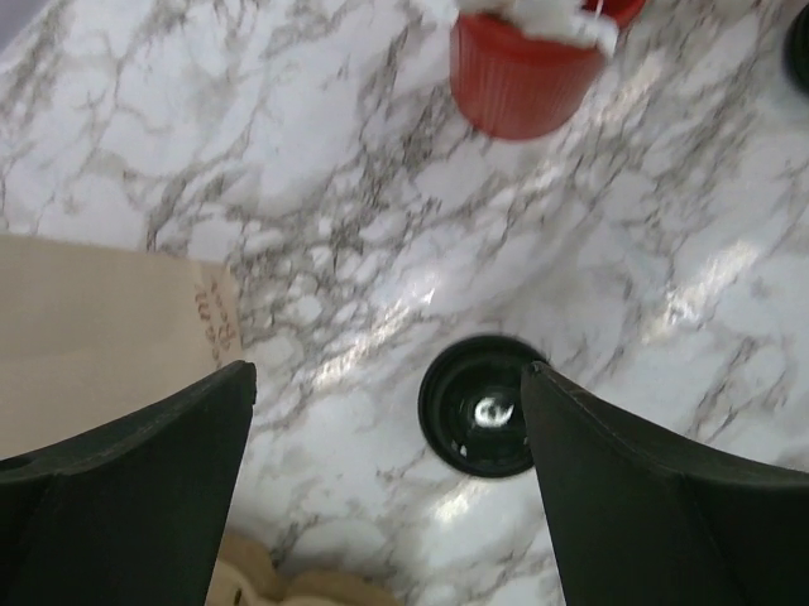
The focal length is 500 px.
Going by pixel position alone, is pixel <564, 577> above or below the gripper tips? below
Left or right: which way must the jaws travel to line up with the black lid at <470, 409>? right
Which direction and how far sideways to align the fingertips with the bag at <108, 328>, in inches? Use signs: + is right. -6
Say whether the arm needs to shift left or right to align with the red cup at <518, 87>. right
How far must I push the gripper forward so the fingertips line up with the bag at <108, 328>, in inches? 3
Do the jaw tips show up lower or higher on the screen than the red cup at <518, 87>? lower
